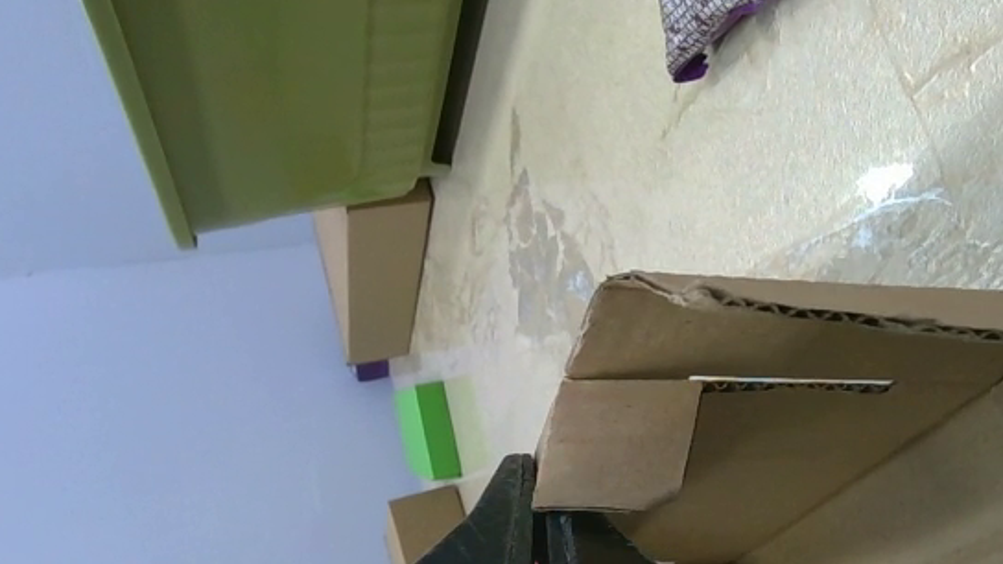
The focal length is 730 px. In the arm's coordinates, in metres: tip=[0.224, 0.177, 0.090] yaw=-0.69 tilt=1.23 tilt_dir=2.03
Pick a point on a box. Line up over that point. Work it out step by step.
Box: at (876, 448)
Going straight down, the gripper lands at: (858, 404)
Gap right in the picture ~ 0.019 m
Gap up in the picture ~ 0.002 m
Picture right, in the arm's axes = (cos(yaw), sin(yaw)) = (cos(-0.69), sin(-0.69)) = (0.771, -0.637)
Picture up, in the arm's axes = (-sin(yaw), cos(yaw)) = (0.637, 0.771)
Move = gap right * picture right + gap up * picture up = 0.019 * (0.771, -0.637) + 0.002 * (0.637, 0.771) = (0.016, -0.011) m
Target = tip + move = (0.224, 0.177) + (0.016, -0.011) = (0.240, 0.166) m
Distance to move = sqrt(0.016**2 + (-0.011)**2) = 0.019 m
Lined up before moving (within 0.02 m)? 0.019 < 0.02, so yes
